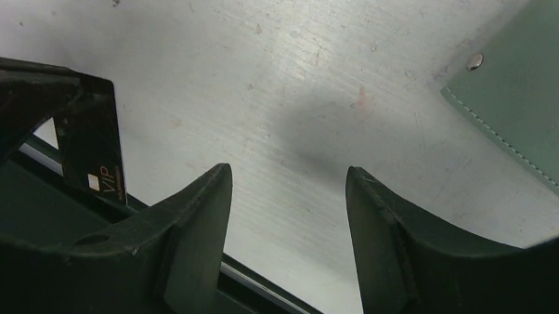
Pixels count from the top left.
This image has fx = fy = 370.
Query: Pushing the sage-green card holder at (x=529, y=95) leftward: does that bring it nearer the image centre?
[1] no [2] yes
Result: 2
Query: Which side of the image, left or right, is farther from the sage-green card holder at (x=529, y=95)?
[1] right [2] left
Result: 2
